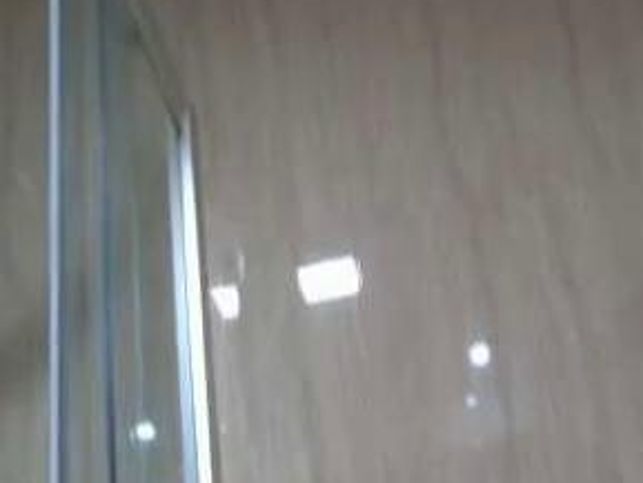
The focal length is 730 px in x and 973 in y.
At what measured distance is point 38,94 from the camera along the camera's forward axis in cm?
155.7

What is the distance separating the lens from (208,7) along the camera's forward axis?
1583mm

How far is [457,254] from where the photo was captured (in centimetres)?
135.6

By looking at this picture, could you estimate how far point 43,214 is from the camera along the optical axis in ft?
4.815

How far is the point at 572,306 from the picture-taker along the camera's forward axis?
4.253 ft

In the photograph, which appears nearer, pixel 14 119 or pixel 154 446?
pixel 154 446

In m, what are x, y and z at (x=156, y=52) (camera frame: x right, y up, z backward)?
(-0.270, 0.239, -1.361)

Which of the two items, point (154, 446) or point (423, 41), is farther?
point (423, 41)

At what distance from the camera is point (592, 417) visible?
48.11 inches

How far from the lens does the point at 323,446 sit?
4.157 feet

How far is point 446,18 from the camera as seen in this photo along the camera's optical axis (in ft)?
5.003

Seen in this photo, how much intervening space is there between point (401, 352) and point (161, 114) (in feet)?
1.767

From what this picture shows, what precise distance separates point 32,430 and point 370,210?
2.151 ft

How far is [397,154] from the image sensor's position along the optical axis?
4.711 feet

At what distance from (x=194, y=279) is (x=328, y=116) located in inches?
13.99

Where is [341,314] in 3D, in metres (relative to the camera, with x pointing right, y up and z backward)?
(0.042, -0.102, -1.343)

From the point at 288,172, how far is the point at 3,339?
21.42 inches

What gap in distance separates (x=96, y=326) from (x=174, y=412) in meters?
0.361

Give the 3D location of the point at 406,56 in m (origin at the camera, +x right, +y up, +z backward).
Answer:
(0.179, 0.280, -1.505)

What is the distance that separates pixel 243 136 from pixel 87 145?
19.85 inches
